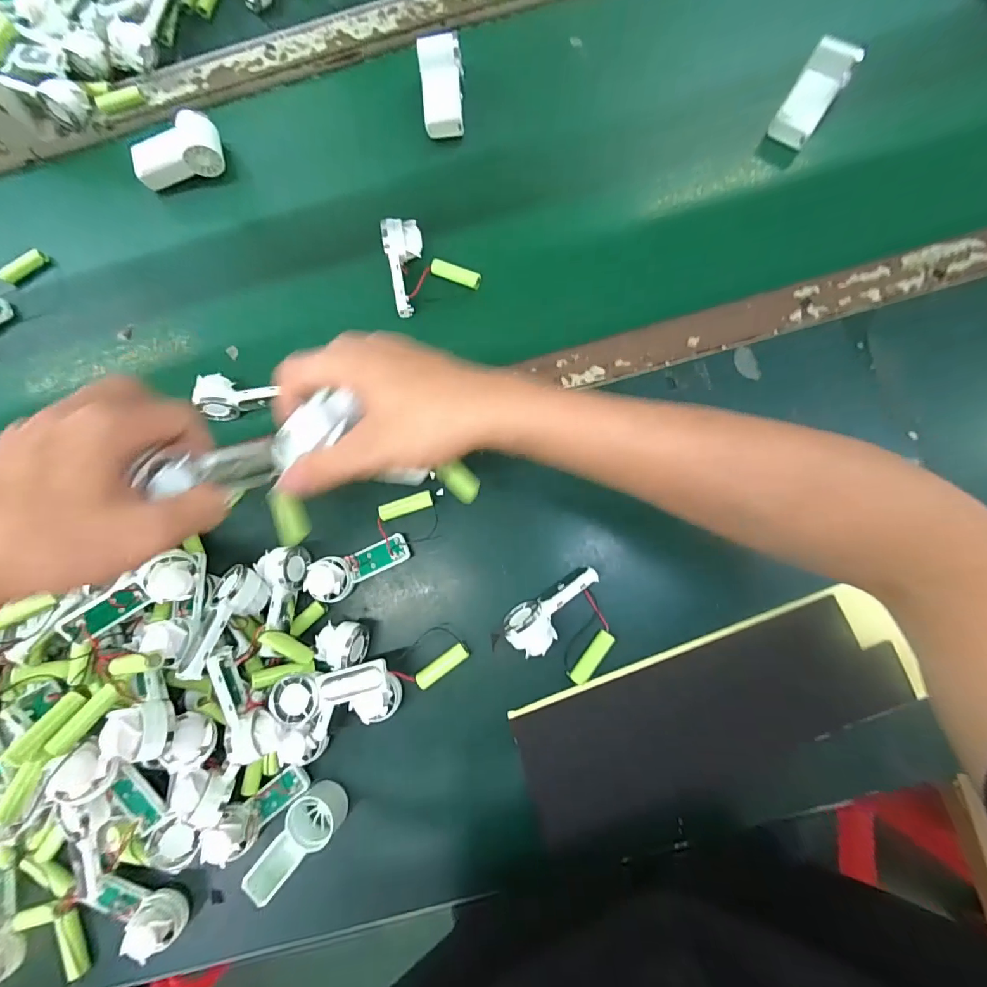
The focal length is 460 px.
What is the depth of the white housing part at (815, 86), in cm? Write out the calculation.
Edges: (846, 41), (783, 145)
Actual size: about 11.9 cm
Size in the image = sqrt((846 - 783)^2 + (145 - 41)^2) = 122 px
Distance from the camera = focal length * actual size / size in the image = 460 * 11.9 / 122 = 44.9 cm
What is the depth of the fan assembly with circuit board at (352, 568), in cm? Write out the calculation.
Edges: (303, 591), (410, 547)
Actual size: about 10.2 cm
Size in the image = sqrt((410 - 303)^2 + (591 - 547)^2) = 116 px
Distance from the camera = focal length * actual size / size in the image = 460 * 10.2 / 116 = 40.4 cm
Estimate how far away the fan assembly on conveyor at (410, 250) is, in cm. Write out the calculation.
Edges: (390, 274), (480, 274)
Actual size: about 8.8 cm
Size in the image = 480 - 390 = 90 px
Distance from the camera = focal length * actual size / size in the image = 460 * 8.8 / 90 = 45.0 cm
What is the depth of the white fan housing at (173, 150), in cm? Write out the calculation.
Edges: (131, 161), (221, 139)
Actual size: about 9.8 cm
Size in the image = sqrt((221 - 131)^2 + (161 - 139)^2) = 93 px
Distance from the camera = focal length * actual size / size in the image = 460 * 9.8 / 93 = 48.5 cm
